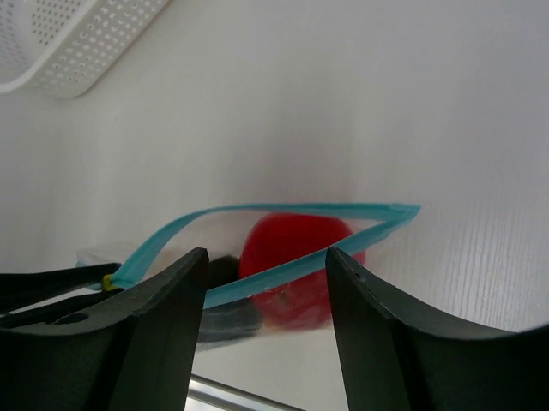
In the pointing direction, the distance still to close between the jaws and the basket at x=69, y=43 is 27.3 cm.
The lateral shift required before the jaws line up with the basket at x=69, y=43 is 20.8 cm to the left.
